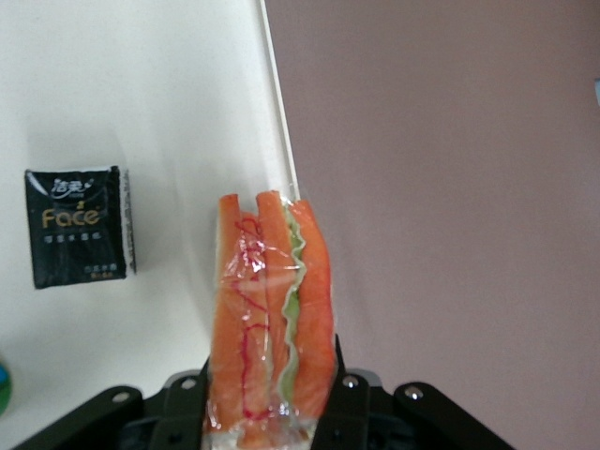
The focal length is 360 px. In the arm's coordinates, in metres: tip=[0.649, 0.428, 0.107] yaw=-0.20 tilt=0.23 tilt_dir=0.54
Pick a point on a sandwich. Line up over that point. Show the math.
Sandwich: pixel (272, 318)
Going straight down, the gripper lands at: (281, 349)
Offset right in the image: about -0.007 m
Offset up in the image: about 0.022 m
Image right, in the arm's axes = (cos(yaw), sin(yaw)) = (cos(-0.20), sin(-0.20)) = (0.980, -0.199)
Image up, in the arm's axes = (-sin(yaw), cos(yaw)) = (0.199, 0.980)
Move = offset right * image right + offset up * image up = -0.007 * (0.980, -0.199) + 0.022 * (0.199, 0.980) = (-0.002, 0.023) m
Target = tip + move = (0.649, 0.428) + (-0.002, 0.023) = (0.647, 0.451) m
Distance to move = sqrt((-0.002)^2 + 0.023^2) = 0.023 m
Lined up before the move (within 0.02 m)? 0.023 >= 0.02, so no
